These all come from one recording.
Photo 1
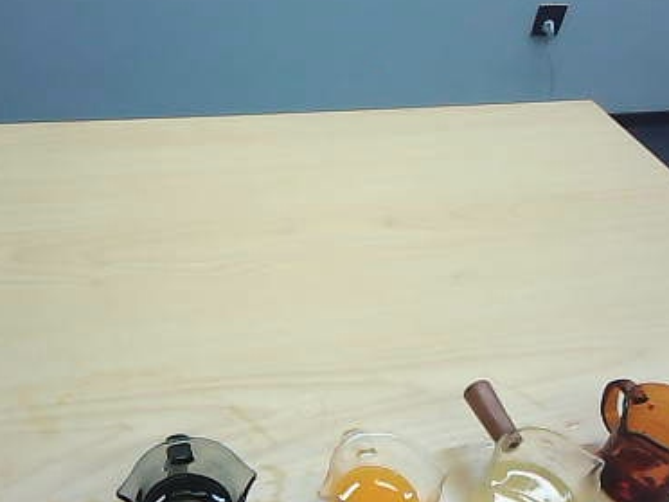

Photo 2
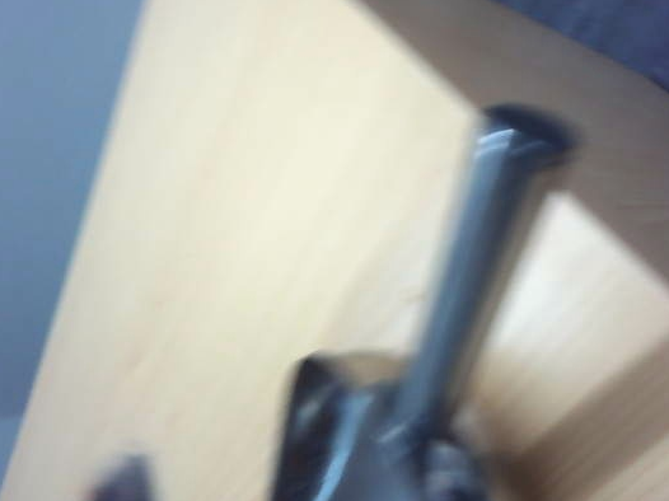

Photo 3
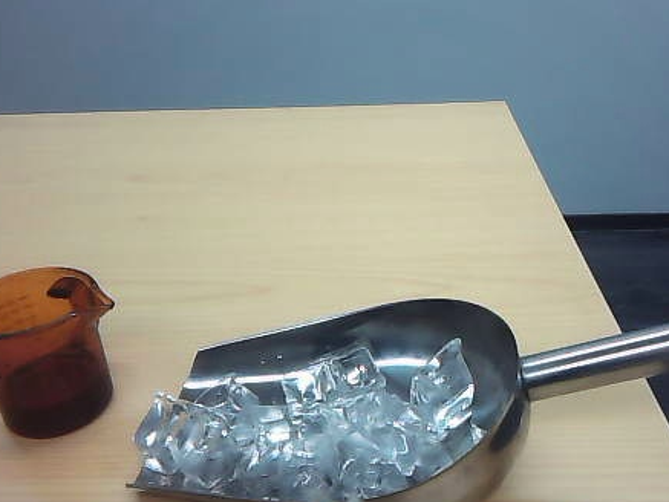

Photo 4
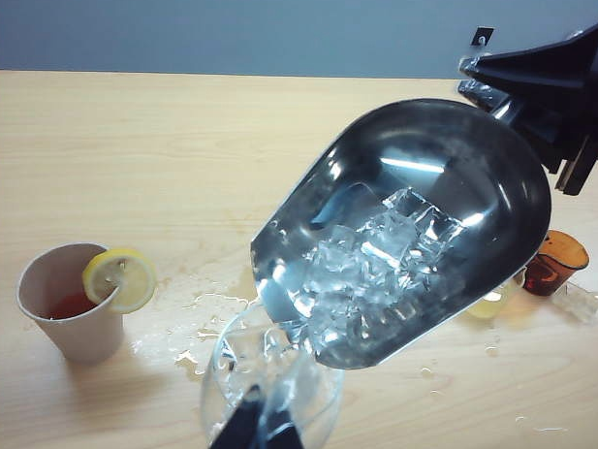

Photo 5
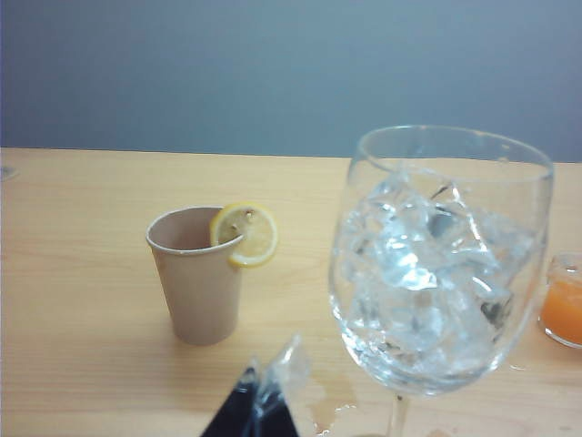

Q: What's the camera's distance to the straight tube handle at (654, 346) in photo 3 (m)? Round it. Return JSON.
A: {"value_m": 0.3}
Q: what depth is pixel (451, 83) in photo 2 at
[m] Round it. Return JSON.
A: {"value_m": 0.2}
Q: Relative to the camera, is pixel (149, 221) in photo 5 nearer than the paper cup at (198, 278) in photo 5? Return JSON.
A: {"value": false}
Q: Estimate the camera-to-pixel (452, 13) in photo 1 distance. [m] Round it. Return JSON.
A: {"value_m": 2.1}
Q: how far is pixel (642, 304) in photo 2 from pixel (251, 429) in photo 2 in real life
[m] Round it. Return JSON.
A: {"value_m": 0.2}
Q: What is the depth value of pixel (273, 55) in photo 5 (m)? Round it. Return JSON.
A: {"value_m": 0.7}
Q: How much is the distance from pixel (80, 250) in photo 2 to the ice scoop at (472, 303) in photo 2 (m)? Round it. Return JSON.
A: {"value_m": 0.6}
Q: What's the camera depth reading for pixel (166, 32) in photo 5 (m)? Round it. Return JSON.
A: {"value_m": 0.7}
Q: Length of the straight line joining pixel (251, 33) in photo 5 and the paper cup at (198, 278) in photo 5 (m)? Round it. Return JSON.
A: {"value_m": 0.5}
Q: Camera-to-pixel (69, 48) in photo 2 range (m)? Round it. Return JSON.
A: {"value_m": 1.4}
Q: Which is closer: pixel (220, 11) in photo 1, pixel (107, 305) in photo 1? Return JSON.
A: {"value": "pixel (107, 305) in photo 1"}
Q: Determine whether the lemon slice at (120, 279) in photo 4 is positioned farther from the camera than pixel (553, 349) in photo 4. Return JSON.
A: {"value": false}
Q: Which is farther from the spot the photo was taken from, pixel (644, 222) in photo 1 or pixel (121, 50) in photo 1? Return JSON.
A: {"value": "pixel (121, 50) in photo 1"}
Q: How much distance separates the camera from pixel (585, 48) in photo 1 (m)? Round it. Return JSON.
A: {"value_m": 2.4}
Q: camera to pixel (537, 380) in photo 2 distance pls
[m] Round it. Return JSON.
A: {"value_m": 0.2}
